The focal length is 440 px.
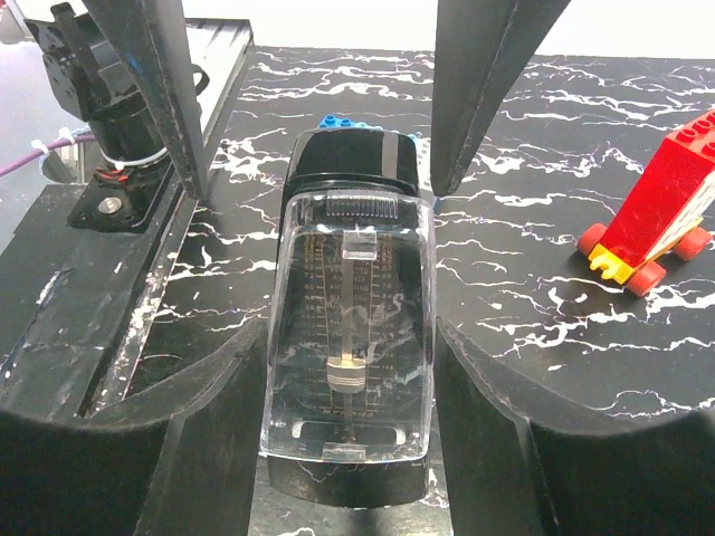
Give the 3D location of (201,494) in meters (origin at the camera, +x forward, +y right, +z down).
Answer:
(0.077, -0.028, 0.039)

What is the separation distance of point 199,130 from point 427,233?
3.11 inches

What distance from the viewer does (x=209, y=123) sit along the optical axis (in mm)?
478

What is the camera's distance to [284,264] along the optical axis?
0.115 metres

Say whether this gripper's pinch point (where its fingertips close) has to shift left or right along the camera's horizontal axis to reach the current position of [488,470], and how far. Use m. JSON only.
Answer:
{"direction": "right", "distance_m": 0.027}

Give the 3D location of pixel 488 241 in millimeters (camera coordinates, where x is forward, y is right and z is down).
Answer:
(374, 112, -26)

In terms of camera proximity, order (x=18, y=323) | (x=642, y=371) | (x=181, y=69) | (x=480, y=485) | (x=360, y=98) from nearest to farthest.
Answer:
1. (x=480, y=485)
2. (x=181, y=69)
3. (x=642, y=371)
4. (x=18, y=323)
5. (x=360, y=98)

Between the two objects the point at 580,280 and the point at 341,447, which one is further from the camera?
the point at 580,280

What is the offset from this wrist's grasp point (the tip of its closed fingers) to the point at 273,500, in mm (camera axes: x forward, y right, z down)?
(101, -47, 112)

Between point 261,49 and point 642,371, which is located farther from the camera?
point 261,49

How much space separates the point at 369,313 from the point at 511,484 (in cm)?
5.8

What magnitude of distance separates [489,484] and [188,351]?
0.882 ft

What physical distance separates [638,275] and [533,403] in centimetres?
30.7

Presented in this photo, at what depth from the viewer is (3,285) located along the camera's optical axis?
0.342 m

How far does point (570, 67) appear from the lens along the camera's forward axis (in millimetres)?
561

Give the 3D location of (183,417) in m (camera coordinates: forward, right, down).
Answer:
(0.070, -0.028, 0.023)

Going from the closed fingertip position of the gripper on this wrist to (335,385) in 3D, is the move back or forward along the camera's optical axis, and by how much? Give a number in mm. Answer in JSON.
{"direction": "back", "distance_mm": 23}

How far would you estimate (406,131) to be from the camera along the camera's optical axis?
1.549ft

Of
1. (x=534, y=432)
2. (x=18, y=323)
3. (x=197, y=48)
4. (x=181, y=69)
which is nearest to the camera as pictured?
(x=534, y=432)

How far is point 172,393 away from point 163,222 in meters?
0.345

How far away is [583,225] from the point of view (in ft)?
1.269

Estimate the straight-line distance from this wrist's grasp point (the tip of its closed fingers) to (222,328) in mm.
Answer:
198

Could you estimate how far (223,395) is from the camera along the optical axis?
0.088 meters

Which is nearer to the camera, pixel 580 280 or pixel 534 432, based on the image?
pixel 534 432

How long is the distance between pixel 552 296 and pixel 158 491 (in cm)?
33.2

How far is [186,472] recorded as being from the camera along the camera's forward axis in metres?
0.070

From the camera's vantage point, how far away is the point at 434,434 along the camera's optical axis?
0.273 m
